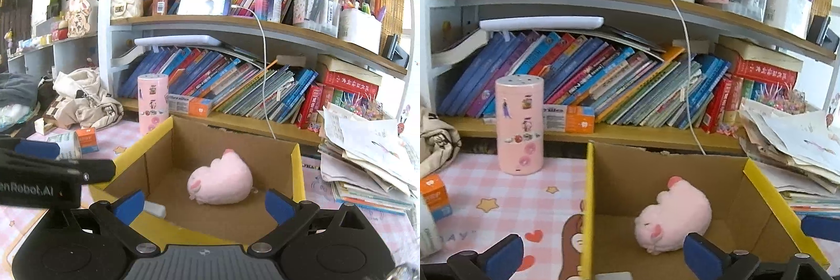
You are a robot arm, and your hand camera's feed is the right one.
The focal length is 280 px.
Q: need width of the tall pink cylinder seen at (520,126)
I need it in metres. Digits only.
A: 0.084
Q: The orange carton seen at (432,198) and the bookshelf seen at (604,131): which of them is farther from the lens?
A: bookshelf
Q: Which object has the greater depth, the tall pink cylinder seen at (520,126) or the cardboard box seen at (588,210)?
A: tall pink cylinder
